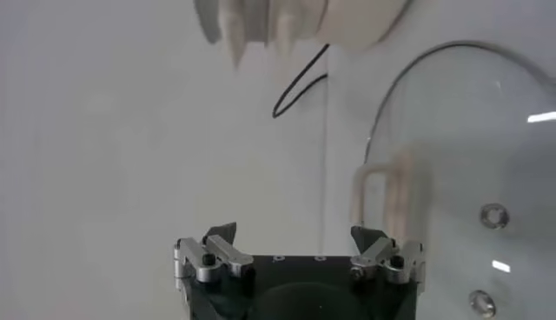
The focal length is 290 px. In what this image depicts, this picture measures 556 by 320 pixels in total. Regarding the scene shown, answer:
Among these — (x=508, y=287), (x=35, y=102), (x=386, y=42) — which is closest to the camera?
(x=508, y=287)

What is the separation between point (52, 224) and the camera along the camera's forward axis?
0.617 meters

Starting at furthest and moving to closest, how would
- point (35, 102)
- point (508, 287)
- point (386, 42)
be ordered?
point (35, 102) > point (386, 42) > point (508, 287)

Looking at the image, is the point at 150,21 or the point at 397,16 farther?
the point at 150,21

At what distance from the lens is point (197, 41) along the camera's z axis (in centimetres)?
62.7

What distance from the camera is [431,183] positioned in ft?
0.802

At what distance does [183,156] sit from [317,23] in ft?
1.402

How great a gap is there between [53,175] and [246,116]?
435 millimetres

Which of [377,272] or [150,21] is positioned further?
[150,21]

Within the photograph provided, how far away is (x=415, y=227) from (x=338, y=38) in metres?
0.231

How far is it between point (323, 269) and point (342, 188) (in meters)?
0.360

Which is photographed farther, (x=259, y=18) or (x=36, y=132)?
(x=36, y=132)

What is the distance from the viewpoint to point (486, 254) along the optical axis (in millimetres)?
191

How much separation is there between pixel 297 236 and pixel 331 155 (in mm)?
198

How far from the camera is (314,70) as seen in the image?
632 mm

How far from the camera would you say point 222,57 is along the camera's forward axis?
2.071 feet

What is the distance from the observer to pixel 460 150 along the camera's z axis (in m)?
0.214

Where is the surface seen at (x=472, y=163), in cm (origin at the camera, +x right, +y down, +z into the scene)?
(13.8, 0.1, 20.3)

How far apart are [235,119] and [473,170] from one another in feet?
1.633

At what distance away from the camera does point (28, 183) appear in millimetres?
608

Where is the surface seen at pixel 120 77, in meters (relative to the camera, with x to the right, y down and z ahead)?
(-0.344, -0.180, 0.613)

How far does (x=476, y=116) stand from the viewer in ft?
0.659

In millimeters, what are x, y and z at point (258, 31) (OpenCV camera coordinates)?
(-24, -145, 319)
